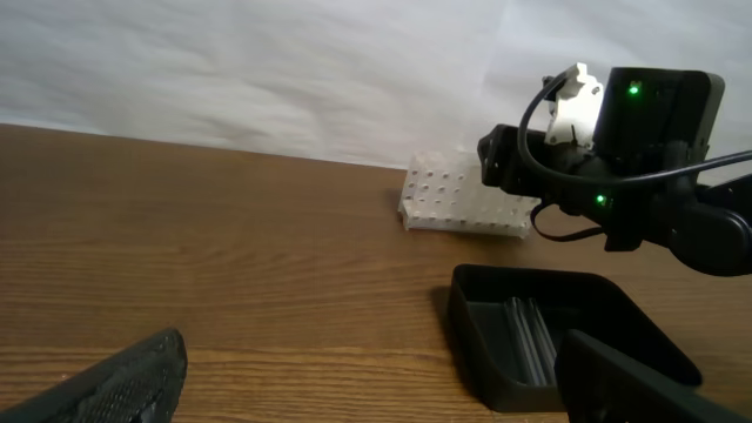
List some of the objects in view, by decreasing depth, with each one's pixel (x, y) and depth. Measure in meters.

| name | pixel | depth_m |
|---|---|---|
| white perforated rack | [441, 190] | 0.490 |
| black plastic tray | [591, 304] | 0.405 |

